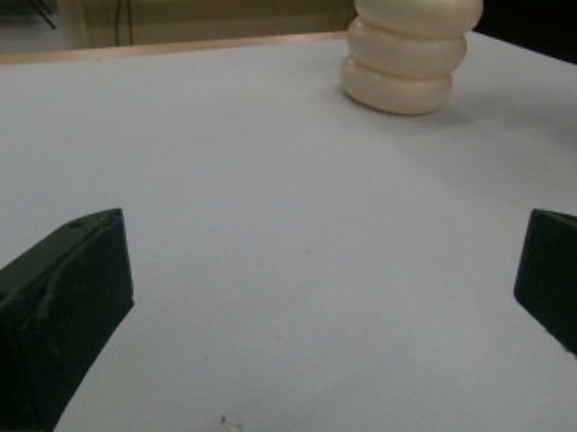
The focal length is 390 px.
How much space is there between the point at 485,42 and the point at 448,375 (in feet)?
1.990

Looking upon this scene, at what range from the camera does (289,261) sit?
7.63 inches

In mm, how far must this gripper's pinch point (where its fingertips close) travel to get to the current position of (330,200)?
128

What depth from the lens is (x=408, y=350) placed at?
163mm

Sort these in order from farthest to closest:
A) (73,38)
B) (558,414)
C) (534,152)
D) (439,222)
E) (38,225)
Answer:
(73,38)
(534,152)
(439,222)
(38,225)
(558,414)

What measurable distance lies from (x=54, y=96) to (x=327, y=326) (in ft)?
0.923

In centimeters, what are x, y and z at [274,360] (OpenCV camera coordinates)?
(-0.5, 5.7, 15.2)

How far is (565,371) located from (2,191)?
285 millimetres

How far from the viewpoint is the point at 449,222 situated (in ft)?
0.769

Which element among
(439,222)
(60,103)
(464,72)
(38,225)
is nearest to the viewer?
(38,225)

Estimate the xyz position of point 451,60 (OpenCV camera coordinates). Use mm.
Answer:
(131, -126, 317)

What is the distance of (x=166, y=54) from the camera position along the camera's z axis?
407 mm

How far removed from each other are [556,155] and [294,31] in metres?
1.629

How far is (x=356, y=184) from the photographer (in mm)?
255

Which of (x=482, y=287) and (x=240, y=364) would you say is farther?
(x=482, y=287)

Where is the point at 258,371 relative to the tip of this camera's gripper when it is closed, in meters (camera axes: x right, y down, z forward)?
(-0.019, 0.057, 0.036)

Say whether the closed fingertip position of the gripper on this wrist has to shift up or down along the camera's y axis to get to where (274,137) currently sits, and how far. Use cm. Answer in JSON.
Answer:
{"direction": "up", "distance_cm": 6.0}

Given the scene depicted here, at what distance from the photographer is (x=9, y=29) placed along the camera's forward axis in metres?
2.492

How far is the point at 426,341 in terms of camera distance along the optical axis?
167mm

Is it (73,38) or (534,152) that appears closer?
(534,152)

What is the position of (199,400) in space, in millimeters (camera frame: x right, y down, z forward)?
(-31, 65, 137)

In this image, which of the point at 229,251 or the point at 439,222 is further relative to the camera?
the point at 439,222

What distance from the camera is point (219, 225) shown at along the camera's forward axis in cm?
20.9

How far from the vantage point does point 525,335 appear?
0.576 ft

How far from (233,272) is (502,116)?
32.5 centimetres

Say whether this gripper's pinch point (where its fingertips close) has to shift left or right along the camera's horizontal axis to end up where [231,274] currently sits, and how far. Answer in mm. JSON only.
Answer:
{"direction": "left", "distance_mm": 34}

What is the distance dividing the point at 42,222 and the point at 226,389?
129mm
